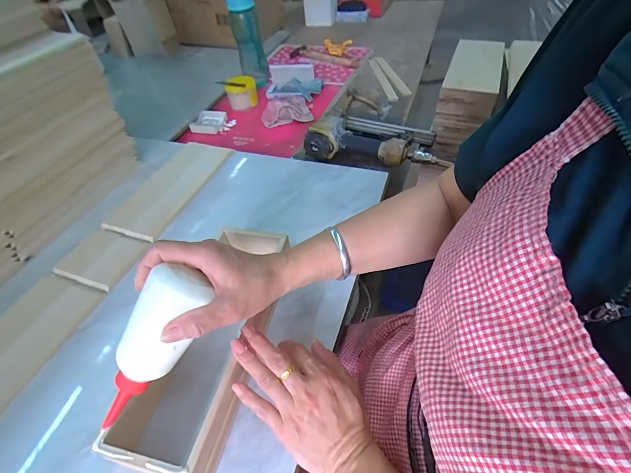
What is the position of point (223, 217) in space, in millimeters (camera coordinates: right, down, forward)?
(-158, -33, 566)

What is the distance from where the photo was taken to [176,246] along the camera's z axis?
29.8 cm

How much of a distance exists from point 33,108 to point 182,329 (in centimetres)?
47.4

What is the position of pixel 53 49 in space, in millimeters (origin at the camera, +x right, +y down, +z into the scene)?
(-391, -280, 488)

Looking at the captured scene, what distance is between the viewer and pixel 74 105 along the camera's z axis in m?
0.555

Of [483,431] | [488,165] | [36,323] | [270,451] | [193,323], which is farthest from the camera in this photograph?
[36,323]

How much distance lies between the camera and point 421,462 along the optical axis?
30.4 cm

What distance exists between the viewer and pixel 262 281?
0.308 meters

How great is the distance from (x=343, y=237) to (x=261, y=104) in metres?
0.675

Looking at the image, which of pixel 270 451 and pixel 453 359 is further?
pixel 270 451

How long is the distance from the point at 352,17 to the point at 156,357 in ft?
4.680

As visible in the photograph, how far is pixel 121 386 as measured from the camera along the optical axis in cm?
29.5

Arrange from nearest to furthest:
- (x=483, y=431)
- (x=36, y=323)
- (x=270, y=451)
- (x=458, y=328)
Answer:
(x=483, y=431)
(x=458, y=328)
(x=270, y=451)
(x=36, y=323)

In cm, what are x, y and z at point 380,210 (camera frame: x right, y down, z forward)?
(7.3, -3.0, 36.9)

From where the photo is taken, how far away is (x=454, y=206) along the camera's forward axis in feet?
1.127

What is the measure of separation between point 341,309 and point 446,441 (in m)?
0.260

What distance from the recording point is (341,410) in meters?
0.321

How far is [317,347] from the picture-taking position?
376 mm

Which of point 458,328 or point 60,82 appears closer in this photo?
point 458,328

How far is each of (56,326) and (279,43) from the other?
111.6 centimetres

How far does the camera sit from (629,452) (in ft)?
0.371

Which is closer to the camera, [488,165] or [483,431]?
[483,431]

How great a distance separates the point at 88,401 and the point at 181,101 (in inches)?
33.48
